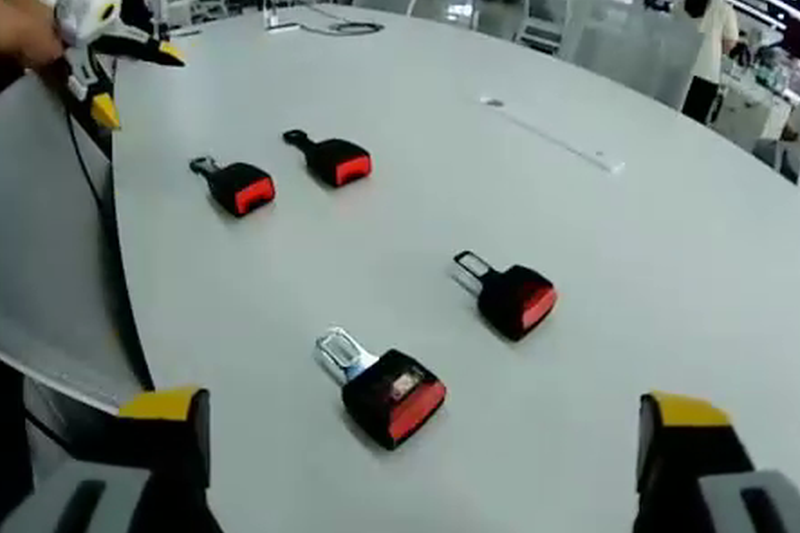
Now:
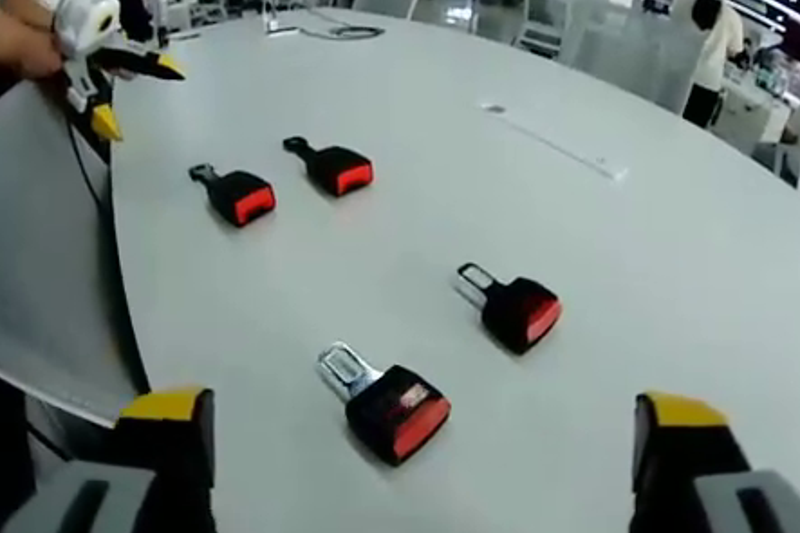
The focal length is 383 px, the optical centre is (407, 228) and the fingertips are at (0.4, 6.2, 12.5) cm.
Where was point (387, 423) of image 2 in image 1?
[383, 407]
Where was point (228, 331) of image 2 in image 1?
[228, 319]
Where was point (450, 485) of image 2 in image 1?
[446, 471]
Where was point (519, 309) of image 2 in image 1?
[514, 296]
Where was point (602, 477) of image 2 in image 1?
[598, 464]
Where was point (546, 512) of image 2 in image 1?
[541, 497]
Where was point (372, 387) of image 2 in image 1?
[369, 371]
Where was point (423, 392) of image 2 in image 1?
[418, 376]
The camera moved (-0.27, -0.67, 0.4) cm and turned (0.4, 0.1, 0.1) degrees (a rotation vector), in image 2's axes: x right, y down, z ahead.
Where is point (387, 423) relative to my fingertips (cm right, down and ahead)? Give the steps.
Same point in image 1: (383, 407)
Lens distortion: too large to triangulate
Depth by eye: about 18.9 cm
Right of the camera: about -1.1 cm
Down from the camera: about 10.6 cm
From the fingertips = (right, down, depth) - fingertips = (-1.1, 10.6, 18.9) - (0.4, 6.2, 12.5) = (-1.5, 4.4, 6.4) cm
Between the fingers? no
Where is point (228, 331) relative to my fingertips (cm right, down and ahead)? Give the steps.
Same point in image 1: (228, 319)
Lens distortion: too large to triangulate
Depth by eye: about 25.6 cm
Right of the camera: about -13.3 cm
Down from the camera: about 7.7 cm
From the fingertips = (right, down, depth) - fingertips = (-13.3, 7.7, 25.6) - (0.4, 6.2, 12.5) = (-13.7, 1.5, 13.1) cm
Between the fingers? no
